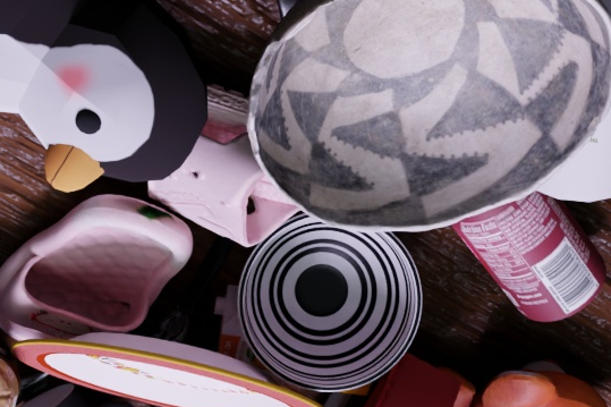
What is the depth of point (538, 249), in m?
0.634
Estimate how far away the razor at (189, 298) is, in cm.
76.0
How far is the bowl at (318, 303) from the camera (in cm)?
70.7
